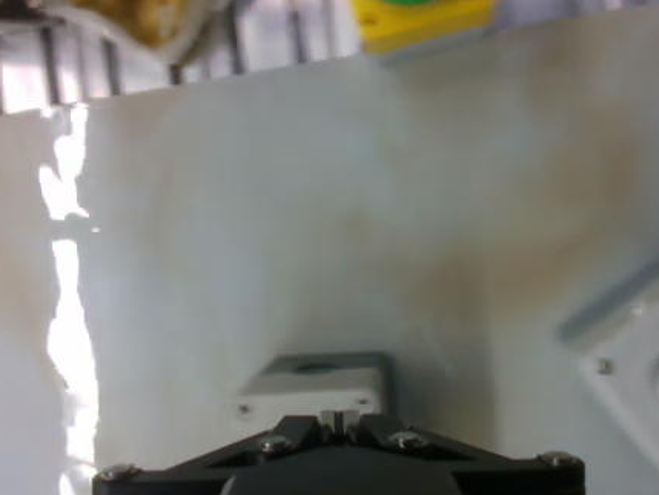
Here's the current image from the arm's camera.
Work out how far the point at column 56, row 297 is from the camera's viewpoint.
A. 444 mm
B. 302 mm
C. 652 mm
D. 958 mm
A
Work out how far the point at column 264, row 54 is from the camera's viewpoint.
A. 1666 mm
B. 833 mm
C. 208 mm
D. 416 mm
D
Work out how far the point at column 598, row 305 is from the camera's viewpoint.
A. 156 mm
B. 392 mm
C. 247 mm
B
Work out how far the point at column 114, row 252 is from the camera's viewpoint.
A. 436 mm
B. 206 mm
A
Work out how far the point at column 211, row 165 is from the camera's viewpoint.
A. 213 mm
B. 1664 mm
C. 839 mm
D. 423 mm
D
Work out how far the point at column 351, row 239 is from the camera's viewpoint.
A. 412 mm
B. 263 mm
A
